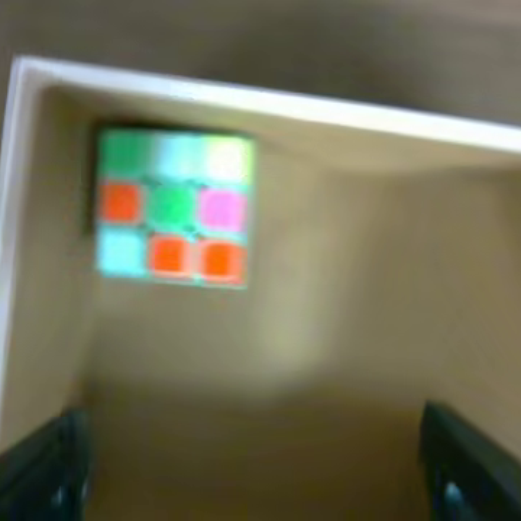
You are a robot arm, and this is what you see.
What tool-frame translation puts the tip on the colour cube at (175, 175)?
The move is 1.0 inches left, 1.0 inches up and 4.1 inches forward.
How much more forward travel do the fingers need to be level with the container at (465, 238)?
5.8 inches forward.
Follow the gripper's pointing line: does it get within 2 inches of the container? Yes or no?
No.
